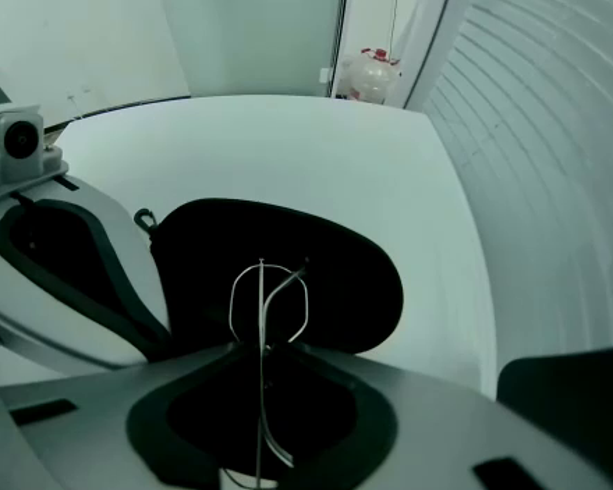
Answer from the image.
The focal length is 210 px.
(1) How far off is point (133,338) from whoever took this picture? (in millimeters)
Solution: 60 mm
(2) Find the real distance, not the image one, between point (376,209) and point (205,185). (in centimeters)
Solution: 17.2 cm
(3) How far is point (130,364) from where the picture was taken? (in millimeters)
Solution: 54 mm
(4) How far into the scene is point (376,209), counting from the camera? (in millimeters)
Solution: 199 mm
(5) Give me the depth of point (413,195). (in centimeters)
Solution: 21.0 cm
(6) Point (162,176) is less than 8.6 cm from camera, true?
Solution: no
